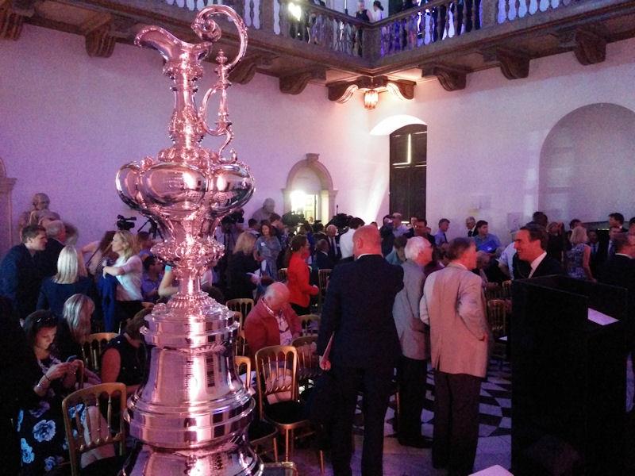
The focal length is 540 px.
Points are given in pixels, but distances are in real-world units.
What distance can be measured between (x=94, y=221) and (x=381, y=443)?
7427mm

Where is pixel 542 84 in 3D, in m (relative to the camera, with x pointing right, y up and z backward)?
(4.44, 3.03, -10.60)

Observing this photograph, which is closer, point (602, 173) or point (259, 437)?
point (259, 437)

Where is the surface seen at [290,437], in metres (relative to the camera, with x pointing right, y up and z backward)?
(-0.19, -1.40, -3.77)

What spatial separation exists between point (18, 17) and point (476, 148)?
8834 mm

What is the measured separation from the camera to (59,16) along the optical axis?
8.44 m

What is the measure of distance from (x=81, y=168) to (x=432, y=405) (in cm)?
707

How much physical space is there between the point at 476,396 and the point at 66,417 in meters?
2.54

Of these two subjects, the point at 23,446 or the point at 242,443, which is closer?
the point at 242,443

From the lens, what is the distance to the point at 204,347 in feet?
2.85

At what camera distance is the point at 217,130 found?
1014mm

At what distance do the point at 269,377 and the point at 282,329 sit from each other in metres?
0.61

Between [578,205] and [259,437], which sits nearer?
[259,437]

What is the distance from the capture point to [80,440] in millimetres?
2924

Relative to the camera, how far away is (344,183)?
13.4 m

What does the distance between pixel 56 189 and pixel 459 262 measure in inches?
296

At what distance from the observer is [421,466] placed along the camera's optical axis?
3957 millimetres

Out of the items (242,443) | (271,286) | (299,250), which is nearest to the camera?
(242,443)

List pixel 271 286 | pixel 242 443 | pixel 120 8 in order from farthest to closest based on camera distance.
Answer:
pixel 120 8 > pixel 271 286 > pixel 242 443

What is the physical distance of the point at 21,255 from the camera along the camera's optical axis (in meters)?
4.94

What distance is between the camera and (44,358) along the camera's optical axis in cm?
332

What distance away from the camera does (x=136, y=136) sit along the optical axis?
9.81 meters

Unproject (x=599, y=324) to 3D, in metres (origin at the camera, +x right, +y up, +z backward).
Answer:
(1.46, -0.45, -2.79)
